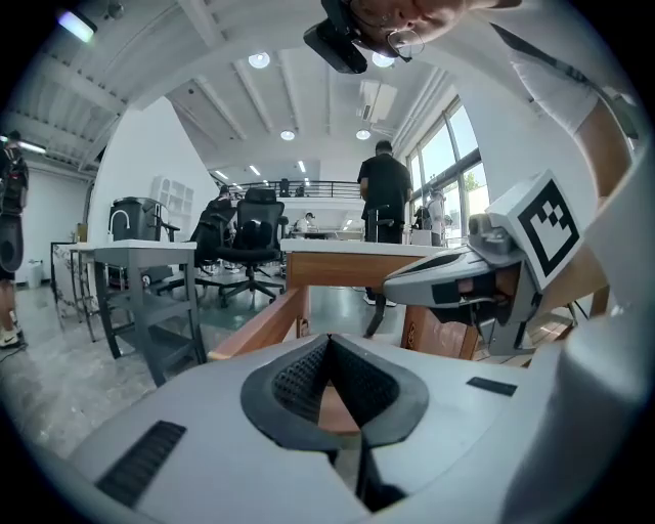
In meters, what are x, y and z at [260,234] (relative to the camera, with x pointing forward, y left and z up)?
(1.626, 0.743, 0.286)

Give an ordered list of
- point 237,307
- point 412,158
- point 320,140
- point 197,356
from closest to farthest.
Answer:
point 197,356 < point 237,307 < point 412,158 < point 320,140

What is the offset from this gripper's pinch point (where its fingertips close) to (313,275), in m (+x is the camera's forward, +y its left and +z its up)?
(0.245, 0.040, 0.018)

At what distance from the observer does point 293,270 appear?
0.353m

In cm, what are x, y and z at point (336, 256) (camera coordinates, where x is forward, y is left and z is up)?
(35.3, -2.0, 1.0)

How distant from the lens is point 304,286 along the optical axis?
1.185 ft

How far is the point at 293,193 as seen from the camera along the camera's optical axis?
7.110 meters

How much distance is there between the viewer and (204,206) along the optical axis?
350.4 centimetres

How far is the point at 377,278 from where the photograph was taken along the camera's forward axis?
35.7 cm

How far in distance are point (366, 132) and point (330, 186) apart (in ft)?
9.451

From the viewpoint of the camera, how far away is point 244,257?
1154 mm

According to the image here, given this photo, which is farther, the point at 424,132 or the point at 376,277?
the point at 424,132

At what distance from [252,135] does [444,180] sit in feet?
28.645

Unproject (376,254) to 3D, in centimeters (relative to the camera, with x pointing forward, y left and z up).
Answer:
(35.6, -11.4, 1.5)

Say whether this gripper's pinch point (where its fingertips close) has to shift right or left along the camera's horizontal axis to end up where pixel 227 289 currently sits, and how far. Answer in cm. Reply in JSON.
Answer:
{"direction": "left", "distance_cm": 108.3}

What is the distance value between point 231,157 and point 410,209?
9.107 meters

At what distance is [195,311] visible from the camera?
2.548 feet

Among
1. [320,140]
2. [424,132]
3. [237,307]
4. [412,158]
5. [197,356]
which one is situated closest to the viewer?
[197,356]

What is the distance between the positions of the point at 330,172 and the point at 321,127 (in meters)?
2.255

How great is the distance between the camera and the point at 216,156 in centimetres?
634.0

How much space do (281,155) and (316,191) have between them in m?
2.652

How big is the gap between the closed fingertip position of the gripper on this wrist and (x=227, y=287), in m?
1.696

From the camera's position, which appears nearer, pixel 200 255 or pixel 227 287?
pixel 200 255

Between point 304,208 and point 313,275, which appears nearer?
point 313,275

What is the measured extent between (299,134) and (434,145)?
6104 mm

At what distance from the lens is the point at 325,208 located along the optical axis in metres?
6.754

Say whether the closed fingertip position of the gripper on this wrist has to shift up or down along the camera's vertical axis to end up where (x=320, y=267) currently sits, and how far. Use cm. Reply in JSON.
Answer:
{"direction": "up", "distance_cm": 3.7}
